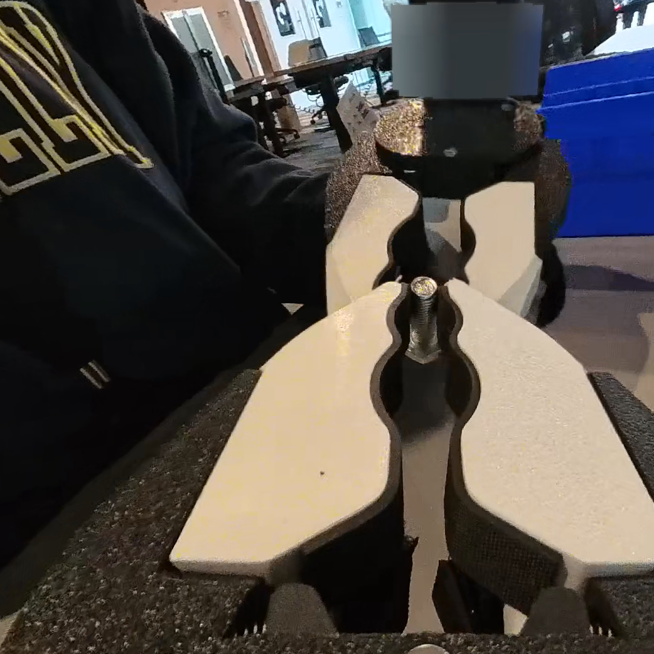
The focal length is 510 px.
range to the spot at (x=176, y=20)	2608 millimeters
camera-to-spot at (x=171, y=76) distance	385 millimeters
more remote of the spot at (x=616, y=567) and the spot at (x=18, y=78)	the spot at (x=18, y=78)
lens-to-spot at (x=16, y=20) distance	281 millimeters
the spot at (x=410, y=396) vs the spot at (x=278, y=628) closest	the spot at (x=278, y=628)
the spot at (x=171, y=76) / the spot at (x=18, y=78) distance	137 millimeters
